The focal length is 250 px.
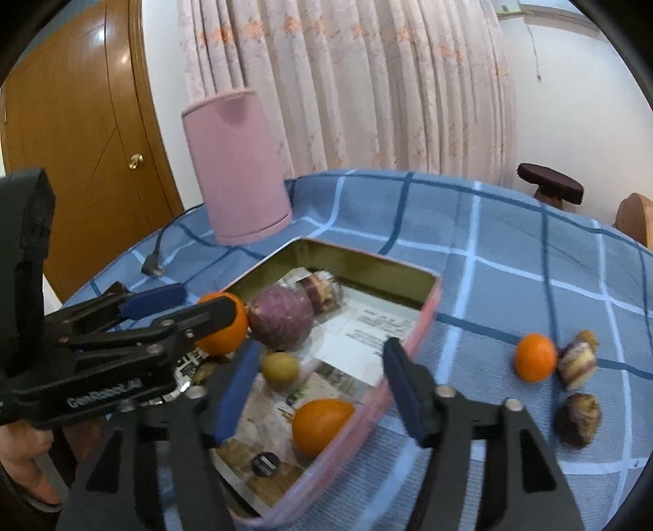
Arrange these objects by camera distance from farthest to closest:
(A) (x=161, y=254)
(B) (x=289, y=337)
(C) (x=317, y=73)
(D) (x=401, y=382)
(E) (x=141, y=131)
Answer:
(C) (x=317, y=73) > (E) (x=141, y=131) > (A) (x=161, y=254) > (B) (x=289, y=337) > (D) (x=401, y=382)

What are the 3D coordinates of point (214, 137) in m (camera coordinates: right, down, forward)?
(-0.140, -0.191, 0.275)

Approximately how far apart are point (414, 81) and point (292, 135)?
0.724 m

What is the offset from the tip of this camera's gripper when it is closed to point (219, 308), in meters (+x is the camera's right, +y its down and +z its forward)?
(-0.059, -0.020, 0.009)

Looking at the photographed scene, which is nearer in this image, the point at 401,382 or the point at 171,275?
the point at 401,382

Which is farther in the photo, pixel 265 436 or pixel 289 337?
pixel 289 337

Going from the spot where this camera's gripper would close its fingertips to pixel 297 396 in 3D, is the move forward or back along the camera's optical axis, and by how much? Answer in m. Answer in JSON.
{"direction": "forward", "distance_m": 0.034}

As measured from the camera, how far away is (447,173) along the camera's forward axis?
1371mm

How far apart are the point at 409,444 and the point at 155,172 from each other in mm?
1142

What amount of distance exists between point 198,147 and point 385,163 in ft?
3.677

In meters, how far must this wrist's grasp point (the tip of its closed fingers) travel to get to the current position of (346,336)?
0.075

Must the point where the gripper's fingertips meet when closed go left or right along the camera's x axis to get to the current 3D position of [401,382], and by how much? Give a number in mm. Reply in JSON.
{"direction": "right", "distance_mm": 31}

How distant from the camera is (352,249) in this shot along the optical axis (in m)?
0.218

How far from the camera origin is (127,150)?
680 mm

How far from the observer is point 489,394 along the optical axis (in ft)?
0.436

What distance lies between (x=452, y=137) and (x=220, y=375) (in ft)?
5.794

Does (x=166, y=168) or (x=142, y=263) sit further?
(x=166, y=168)

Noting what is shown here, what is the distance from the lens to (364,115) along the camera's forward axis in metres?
0.989

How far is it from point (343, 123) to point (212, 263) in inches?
40.30

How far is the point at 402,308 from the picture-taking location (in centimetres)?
21.1

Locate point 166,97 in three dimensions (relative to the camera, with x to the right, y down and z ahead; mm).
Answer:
(-613, -735, 665)

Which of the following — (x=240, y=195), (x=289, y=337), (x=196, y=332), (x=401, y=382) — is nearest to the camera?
(x=401, y=382)

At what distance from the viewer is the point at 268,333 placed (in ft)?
0.562

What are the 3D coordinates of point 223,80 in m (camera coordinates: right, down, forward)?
(-0.349, -0.731, 0.648)

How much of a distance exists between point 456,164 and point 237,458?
1.831 meters

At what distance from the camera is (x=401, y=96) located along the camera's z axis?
0.997 meters

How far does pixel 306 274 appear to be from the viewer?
0.274m
